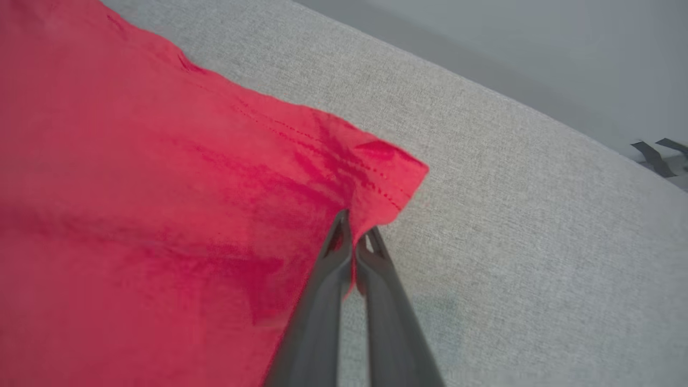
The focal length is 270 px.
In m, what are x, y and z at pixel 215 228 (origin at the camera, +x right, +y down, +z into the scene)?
(-0.068, 0.019, 0.141)

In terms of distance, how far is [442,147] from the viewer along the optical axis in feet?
0.591

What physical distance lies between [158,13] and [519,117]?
270 mm

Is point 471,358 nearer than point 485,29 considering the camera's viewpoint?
Yes

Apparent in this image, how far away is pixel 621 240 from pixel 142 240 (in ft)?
1.028

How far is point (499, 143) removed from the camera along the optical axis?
18.9 centimetres

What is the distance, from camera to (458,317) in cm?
16.1

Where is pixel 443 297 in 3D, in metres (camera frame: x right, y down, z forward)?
(0.062, 0.064, 0.161)

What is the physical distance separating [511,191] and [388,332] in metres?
0.164

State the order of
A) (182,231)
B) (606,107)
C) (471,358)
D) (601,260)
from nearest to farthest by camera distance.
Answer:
(182,231), (471,358), (601,260), (606,107)

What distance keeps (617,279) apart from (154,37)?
0.354 metres

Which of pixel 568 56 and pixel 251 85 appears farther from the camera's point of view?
pixel 568 56

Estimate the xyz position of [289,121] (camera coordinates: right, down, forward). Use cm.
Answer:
(-3.2, -4.3, 15.8)

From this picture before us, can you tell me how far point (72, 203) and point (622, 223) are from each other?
0.353m

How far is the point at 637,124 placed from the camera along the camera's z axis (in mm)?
369

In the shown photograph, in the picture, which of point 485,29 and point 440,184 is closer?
point 440,184

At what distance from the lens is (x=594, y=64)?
1.040 feet

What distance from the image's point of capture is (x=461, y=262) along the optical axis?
0.166 meters

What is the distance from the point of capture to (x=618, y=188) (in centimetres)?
19.9

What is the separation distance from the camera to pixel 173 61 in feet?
0.523

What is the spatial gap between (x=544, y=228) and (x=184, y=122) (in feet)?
0.786

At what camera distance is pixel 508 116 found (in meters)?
0.197

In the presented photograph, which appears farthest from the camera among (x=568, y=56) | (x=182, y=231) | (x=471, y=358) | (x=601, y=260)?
(x=568, y=56)
